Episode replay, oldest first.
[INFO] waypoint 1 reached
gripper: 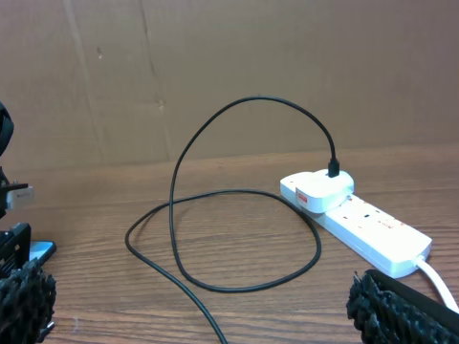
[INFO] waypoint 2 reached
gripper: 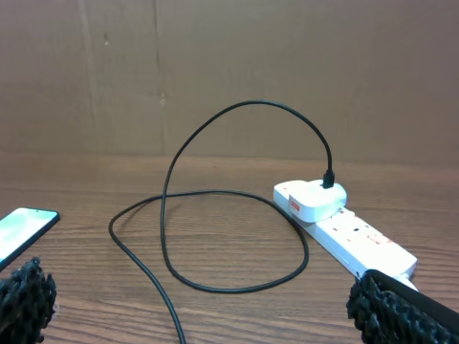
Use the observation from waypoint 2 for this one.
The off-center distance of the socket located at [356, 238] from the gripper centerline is 168 mm right.
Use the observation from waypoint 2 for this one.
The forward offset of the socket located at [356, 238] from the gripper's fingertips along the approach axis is 222 mm.
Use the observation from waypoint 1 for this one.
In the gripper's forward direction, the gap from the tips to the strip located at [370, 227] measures 215 mm.
